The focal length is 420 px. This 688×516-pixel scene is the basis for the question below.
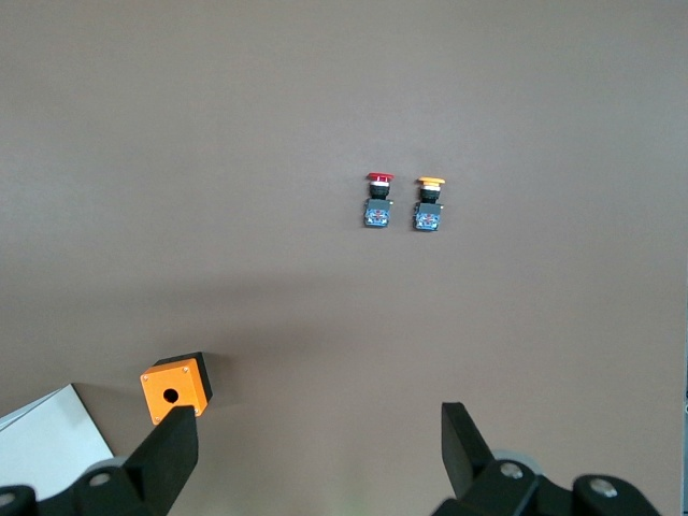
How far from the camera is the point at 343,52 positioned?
0.605 meters

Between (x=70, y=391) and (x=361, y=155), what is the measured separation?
0.577 metres

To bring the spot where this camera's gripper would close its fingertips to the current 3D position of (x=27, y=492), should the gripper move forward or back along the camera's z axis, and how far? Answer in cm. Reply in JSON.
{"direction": "back", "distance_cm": 6.5}

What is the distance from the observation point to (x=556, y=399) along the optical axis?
0.684m

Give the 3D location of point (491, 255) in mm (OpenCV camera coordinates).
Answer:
(228, -7, 651)

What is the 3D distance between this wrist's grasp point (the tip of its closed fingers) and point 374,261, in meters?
0.488

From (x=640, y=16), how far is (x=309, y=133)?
522 mm

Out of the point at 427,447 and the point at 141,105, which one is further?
the point at 427,447

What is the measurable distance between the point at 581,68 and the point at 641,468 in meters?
0.668

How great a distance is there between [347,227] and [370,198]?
0.183 feet

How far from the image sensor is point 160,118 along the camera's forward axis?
1.996 ft

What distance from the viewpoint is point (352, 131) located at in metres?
0.620

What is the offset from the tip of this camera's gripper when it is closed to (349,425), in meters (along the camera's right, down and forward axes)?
(0.017, 0.210, 0.512)

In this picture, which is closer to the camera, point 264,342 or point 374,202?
point 374,202

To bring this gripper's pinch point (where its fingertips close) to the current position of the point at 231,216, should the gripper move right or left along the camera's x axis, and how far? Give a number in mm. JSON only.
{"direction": "left", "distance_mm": 163}

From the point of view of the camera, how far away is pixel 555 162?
63.6cm

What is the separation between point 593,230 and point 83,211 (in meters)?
0.787

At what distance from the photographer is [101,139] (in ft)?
1.997

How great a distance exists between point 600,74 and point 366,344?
545 mm

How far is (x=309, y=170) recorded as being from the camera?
625 mm

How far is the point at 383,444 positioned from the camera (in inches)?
26.86

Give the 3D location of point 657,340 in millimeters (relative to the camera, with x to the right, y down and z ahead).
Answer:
(512, 133, 678)

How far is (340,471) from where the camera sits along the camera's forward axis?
0.686m

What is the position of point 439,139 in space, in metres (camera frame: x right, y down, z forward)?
(0.140, -0.182, 0.626)
